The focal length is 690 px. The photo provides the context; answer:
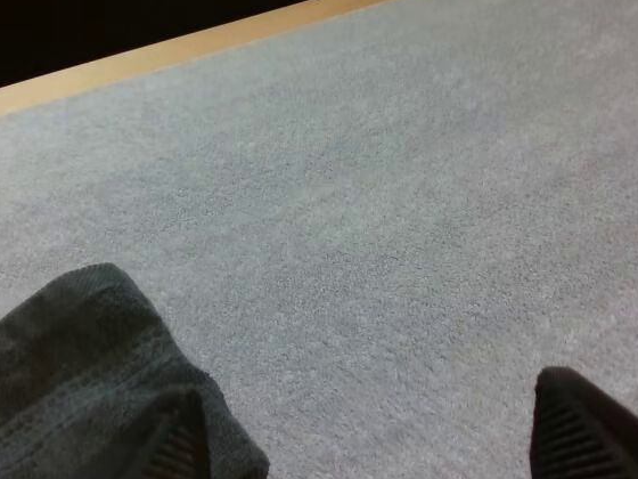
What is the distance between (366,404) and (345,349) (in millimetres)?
38

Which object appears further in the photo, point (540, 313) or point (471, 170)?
point (471, 170)

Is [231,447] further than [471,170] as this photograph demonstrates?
No

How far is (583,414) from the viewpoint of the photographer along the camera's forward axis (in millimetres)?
87

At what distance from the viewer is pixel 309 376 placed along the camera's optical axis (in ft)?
1.244

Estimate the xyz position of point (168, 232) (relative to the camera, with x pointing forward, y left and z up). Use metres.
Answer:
(0.479, 0.103, 0.005)

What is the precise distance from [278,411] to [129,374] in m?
0.083

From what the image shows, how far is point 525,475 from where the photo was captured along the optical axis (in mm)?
324

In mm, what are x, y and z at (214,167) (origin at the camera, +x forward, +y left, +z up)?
(527, 78, 54)

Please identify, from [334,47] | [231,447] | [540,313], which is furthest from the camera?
[334,47]

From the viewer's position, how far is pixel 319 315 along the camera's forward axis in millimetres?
410

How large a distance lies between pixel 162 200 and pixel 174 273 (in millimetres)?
77

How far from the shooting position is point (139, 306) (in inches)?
13.39

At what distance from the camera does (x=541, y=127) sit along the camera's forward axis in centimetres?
51.5

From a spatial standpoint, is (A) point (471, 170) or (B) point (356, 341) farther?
(A) point (471, 170)

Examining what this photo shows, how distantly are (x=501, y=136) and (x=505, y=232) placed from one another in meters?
0.102

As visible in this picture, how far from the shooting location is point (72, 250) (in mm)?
478

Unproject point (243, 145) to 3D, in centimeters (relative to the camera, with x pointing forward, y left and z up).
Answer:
(54.2, 5.9, 7.3)

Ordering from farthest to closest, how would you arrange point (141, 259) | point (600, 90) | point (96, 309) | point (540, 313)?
point (600, 90) → point (141, 259) → point (540, 313) → point (96, 309)

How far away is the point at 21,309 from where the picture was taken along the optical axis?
0.341 metres

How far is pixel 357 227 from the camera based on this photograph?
46.1 cm

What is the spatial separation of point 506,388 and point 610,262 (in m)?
0.112

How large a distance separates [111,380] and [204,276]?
0.127 m
